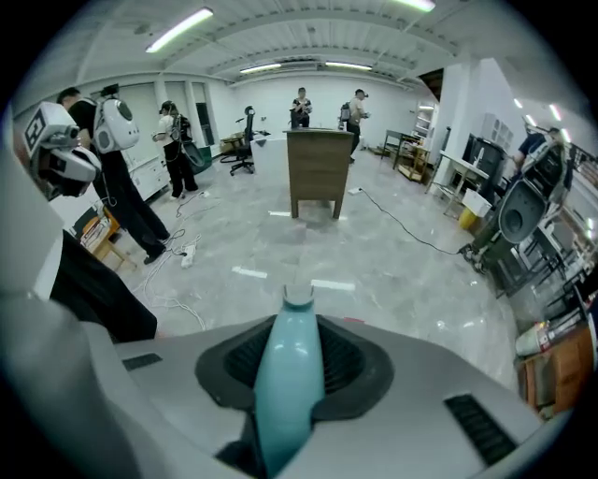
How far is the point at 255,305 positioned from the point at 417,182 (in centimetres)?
318.2

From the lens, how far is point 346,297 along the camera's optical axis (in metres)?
0.834

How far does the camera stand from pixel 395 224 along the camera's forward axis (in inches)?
49.65

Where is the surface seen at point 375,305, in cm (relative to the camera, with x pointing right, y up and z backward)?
(48.4, -36.1, -78.3)

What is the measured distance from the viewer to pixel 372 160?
2739mm

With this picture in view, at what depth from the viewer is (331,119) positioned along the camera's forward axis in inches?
95.95

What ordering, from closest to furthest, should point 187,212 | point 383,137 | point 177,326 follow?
point 177,326, point 187,212, point 383,137

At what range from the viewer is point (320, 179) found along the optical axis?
1056 mm

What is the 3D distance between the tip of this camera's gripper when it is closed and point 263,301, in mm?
840

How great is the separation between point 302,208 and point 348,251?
0.697 m

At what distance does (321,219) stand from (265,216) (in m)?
0.551

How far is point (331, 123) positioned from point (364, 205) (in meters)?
2.451

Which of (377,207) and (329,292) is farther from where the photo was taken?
(377,207)

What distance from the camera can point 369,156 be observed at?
2.951 metres

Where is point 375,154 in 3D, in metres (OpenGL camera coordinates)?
(2.093, 2.506, -3.139)

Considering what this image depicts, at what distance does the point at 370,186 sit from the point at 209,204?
2.087 metres

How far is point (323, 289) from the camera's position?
874mm

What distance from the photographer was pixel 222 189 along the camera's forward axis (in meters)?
1.597

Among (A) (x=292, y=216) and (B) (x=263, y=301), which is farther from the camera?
(A) (x=292, y=216)

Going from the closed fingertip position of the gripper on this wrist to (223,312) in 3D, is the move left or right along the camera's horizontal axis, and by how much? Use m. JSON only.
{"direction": "left", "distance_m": 0.432}

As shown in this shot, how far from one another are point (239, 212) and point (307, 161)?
0.802 m

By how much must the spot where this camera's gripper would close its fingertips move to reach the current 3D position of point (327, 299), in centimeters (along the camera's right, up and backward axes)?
(19.0, -26.7, -72.1)

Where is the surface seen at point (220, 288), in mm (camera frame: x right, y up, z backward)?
(-498, -263, -825)

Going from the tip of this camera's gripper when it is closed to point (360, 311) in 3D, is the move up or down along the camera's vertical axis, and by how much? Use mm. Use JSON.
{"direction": "down", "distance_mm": 331}

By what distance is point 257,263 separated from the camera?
102.5 cm

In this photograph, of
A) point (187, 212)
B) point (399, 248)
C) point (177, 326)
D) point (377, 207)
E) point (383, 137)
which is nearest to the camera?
point (177, 326)

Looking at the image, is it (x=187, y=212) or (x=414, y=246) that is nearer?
(x=414, y=246)
